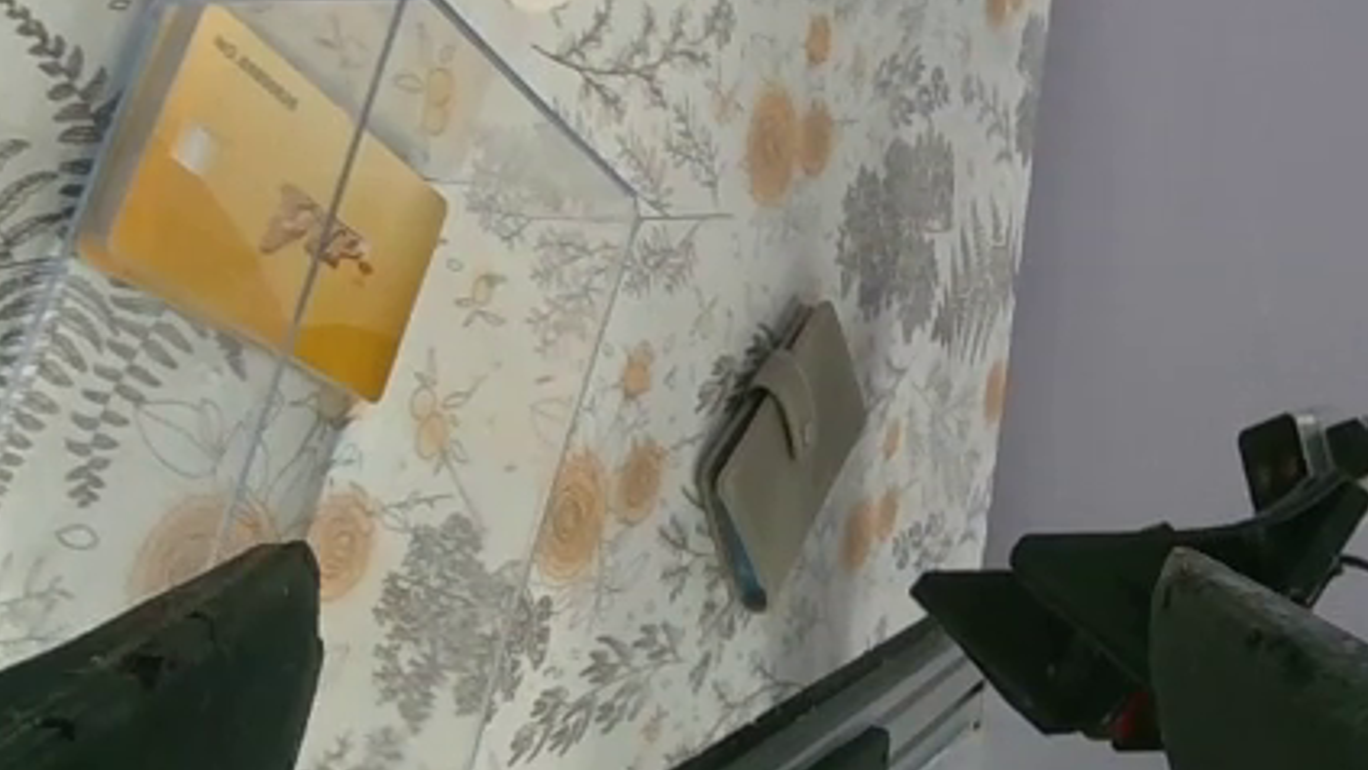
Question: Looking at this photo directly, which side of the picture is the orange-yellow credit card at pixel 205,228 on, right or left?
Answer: left

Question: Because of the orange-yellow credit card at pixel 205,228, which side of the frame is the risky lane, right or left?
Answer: left

